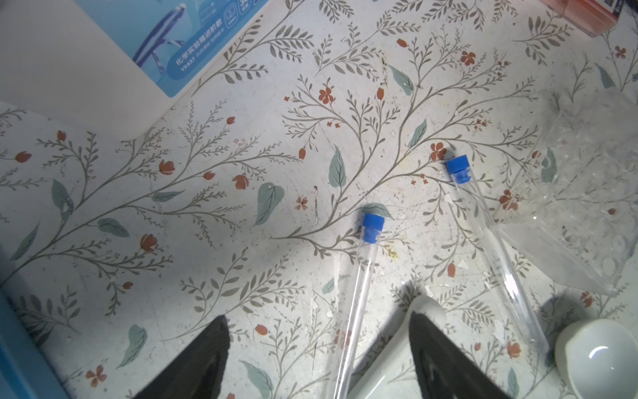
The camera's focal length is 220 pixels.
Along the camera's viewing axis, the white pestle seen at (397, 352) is 16.0 centimetres out.
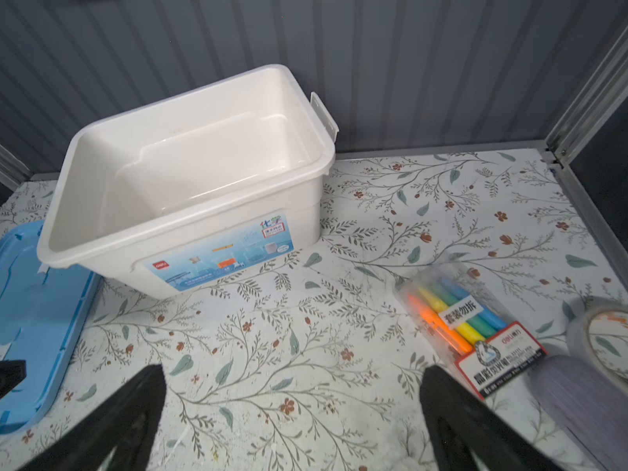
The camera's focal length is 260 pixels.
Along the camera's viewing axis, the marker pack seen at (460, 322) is 32.9 centimetres out.
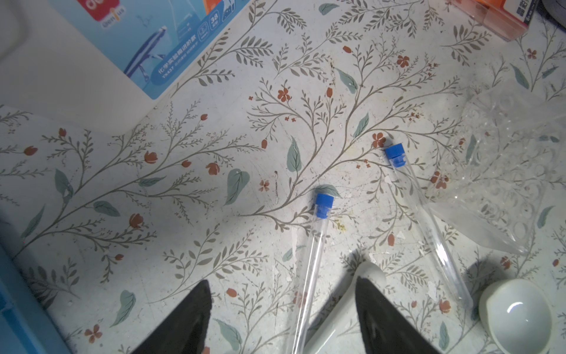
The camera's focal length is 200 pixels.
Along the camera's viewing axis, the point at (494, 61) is 23.0 centimetres out.
